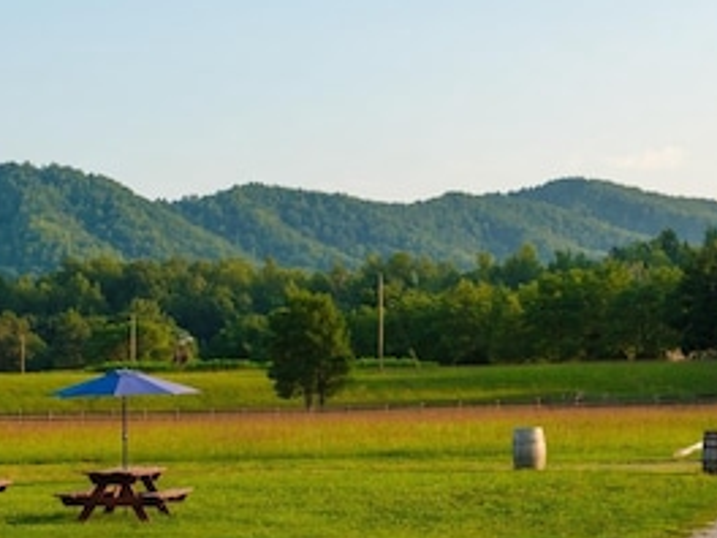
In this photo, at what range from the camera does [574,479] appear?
27.3 metres

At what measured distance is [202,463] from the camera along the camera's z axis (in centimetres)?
3468

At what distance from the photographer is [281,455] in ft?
120

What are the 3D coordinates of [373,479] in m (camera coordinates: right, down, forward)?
(0.24, 3.42, 27.43)

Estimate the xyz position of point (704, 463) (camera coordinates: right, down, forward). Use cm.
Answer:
(579, 327, 2872)

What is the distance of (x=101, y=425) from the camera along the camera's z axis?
44.3 m

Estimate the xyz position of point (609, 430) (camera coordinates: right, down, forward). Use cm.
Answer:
(622, 403, 4246)

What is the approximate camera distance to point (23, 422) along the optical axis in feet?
154

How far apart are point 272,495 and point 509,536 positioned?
6.32m

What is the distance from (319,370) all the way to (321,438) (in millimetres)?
39887

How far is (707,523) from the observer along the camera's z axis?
65.9 ft

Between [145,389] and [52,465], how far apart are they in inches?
460

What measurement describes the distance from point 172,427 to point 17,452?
22.7 feet

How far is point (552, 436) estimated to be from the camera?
4065 centimetres

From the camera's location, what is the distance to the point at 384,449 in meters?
37.1

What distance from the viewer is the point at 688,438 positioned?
41699 mm
